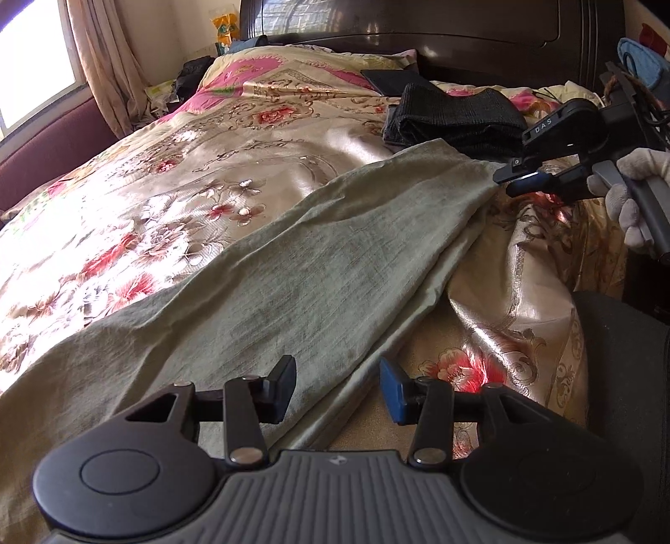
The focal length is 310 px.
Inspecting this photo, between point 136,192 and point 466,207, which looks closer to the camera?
point 466,207

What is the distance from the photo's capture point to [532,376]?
137 millimetres

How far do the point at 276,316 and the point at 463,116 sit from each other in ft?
1.41

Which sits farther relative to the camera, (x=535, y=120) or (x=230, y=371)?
(x=535, y=120)

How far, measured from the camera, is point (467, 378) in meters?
0.17

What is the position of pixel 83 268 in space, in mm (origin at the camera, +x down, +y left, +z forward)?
(-30, 345, 319)

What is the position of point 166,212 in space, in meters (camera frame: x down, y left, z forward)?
(-0.110, 0.240, 0.380)

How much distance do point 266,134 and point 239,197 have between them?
0.909 ft

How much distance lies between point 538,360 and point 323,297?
0.15 metres

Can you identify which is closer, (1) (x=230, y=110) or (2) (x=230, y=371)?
(2) (x=230, y=371)

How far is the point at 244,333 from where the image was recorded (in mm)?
207

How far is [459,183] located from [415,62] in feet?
2.47

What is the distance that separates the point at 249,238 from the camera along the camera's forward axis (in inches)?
10.39

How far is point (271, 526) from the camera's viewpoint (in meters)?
0.04

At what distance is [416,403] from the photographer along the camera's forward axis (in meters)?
0.10

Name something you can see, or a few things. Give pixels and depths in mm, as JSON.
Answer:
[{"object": "long sage-green cotton pants", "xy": [292, 268], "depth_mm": 243}, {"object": "dark wooden headboard", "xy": [440, 38], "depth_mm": 666}]

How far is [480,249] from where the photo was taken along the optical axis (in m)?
0.25

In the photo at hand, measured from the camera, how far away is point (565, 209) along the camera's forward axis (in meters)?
0.26
